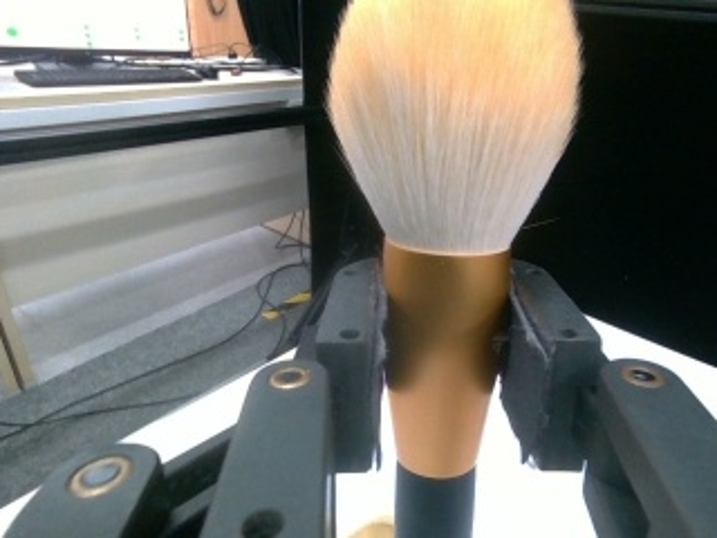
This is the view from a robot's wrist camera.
When the surface at (164, 72) and the surface at (3, 453) are compared by distance to the camera, the closer is the surface at (3, 453).
In the real scene, the surface at (99, 314) and the surface at (3, 453) are separated by 0.482 m, point to point.
The surface at (294, 142) sits 1.764 m from the camera.
In camera coordinates, the surface at (99, 314) has a depth of 1.546 m.
